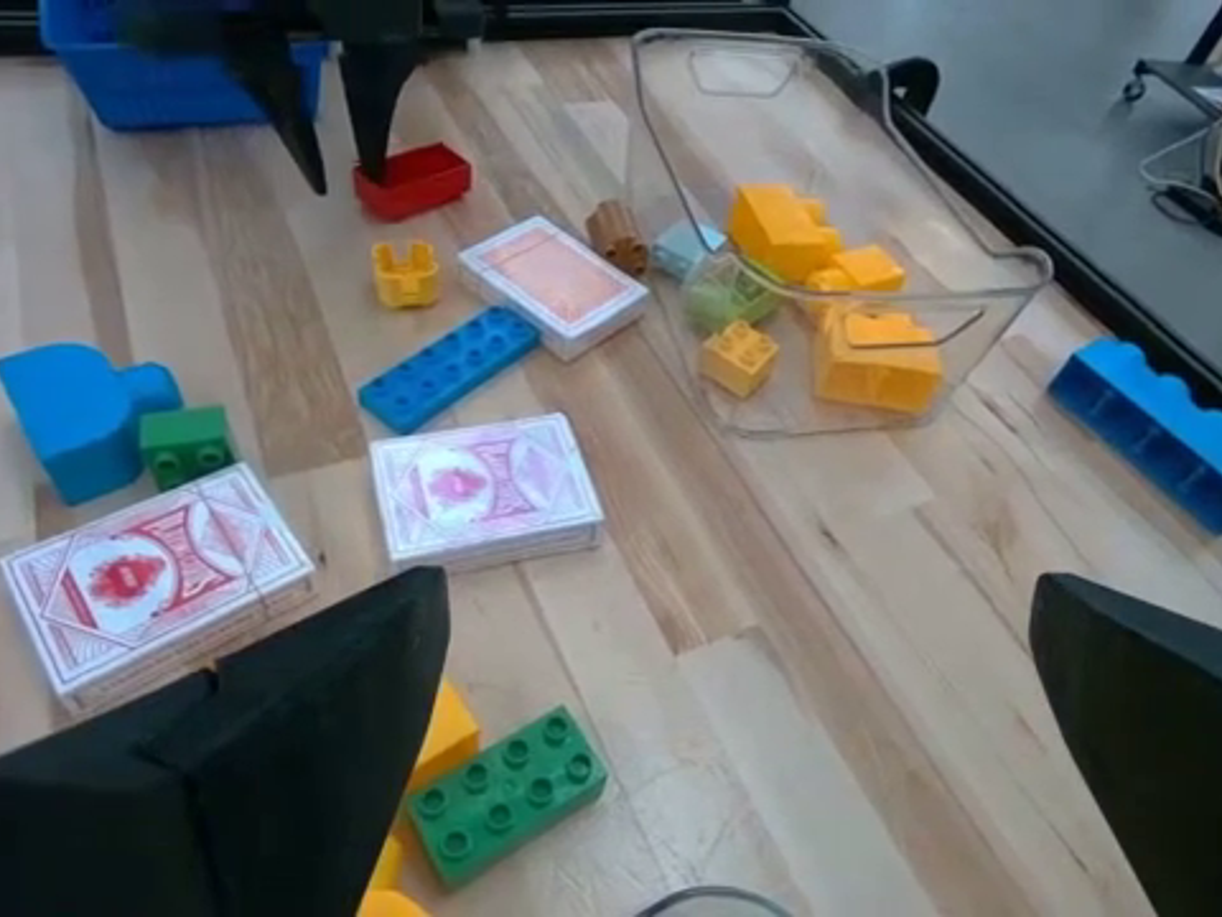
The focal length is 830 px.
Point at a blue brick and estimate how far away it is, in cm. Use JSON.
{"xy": [1218, 472], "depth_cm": 45.1}
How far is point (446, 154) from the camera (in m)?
0.526
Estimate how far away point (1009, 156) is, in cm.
274.4
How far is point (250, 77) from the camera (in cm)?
41.8
